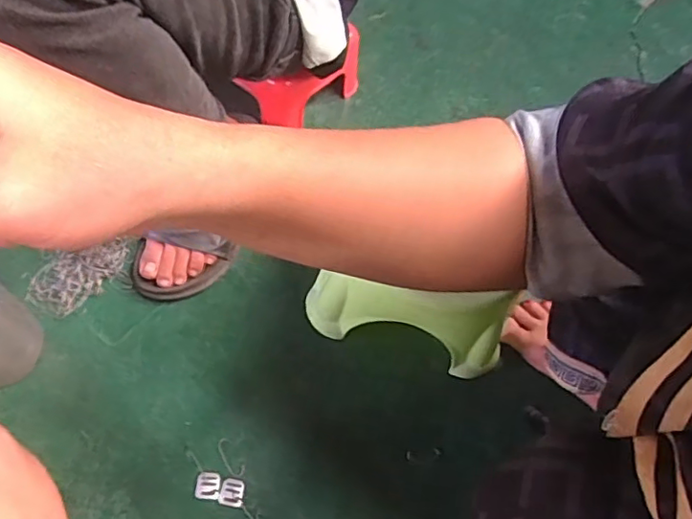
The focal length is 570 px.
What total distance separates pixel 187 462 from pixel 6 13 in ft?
1.498

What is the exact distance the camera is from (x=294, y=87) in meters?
0.750

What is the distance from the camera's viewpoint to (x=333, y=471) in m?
0.623

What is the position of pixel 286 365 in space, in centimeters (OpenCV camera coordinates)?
(-7.1, 12.6, 67.6)

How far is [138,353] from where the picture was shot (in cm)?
65.2

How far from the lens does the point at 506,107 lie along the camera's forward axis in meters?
0.889

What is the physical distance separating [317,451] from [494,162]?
1.474 ft

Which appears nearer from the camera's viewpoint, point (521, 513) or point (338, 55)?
point (521, 513)

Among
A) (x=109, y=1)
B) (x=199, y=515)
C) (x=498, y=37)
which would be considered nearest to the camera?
(x=109, y=1)

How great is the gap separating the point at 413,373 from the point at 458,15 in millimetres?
621

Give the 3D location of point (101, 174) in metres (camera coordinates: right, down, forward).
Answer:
(-0.073, -0.025, 0.167)

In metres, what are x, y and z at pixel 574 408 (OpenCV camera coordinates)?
(0.254, 0.166, 0.655)

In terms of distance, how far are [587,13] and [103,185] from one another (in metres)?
1.087

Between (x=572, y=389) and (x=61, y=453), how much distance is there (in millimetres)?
555

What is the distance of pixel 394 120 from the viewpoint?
2.733ft

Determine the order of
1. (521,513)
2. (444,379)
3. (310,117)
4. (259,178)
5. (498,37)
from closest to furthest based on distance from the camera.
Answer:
(259,178) < (521,513) < (444,379) < (310,117) < (498,37)

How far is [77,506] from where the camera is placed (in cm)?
57.7

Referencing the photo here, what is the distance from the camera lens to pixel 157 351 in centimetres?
65.5

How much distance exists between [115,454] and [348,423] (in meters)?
0.260

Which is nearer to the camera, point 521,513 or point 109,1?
point 521,513

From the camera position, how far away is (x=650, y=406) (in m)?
0.249

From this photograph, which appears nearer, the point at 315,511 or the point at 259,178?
the point at 259,178

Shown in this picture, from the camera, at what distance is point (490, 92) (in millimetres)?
891
